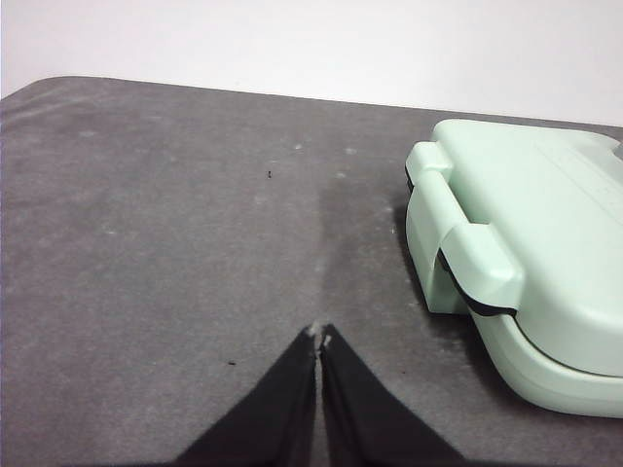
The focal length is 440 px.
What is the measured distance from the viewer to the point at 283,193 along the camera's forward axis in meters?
0.43

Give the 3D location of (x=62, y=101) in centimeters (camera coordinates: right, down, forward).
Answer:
(-33.6, -17.4, 58.3)

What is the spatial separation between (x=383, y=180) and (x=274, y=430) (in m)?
0.42

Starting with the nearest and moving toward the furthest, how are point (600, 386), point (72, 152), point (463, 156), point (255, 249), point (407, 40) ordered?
1. point (600, 386)
2. point (463, 156)
3. point (255, 249)
4. point (72, 152)
5. point (407, 40)

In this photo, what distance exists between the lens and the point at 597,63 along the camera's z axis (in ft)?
2.20

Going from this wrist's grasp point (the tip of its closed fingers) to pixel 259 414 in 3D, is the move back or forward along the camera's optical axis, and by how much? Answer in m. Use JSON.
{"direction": "back", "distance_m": 0.045}

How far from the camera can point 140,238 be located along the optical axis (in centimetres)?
34.7

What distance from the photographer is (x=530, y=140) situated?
1.178 ft

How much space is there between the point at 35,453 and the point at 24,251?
16.8 cm

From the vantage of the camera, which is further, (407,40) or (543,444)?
(407,40)

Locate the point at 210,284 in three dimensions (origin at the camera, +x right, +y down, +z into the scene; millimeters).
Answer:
(-76, 36, 311)

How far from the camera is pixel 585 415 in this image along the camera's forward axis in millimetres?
248

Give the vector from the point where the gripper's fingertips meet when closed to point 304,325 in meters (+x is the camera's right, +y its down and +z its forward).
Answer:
(-0.011, 0.030, 0.165)

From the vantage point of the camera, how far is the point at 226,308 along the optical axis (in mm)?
293

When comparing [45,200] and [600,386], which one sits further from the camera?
[45,200]

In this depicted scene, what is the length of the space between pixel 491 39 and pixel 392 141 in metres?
0.24

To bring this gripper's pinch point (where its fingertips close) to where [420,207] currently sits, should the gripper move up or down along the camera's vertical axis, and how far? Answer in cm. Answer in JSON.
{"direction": "up", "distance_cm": 4.9}

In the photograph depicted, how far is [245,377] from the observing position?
9.84 inches

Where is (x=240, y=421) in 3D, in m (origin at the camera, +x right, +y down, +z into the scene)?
(-0.013, 0.032, 0.076)

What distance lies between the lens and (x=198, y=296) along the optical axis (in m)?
0.30

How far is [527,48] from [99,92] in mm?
622

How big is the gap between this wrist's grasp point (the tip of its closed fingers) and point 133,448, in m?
0.14

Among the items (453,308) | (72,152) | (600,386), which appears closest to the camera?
(600,386)

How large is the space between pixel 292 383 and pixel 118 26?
0.69 metres

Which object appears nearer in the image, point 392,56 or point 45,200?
point 45,200

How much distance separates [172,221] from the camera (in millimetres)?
372

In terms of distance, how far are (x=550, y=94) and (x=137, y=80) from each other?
25.12 inches
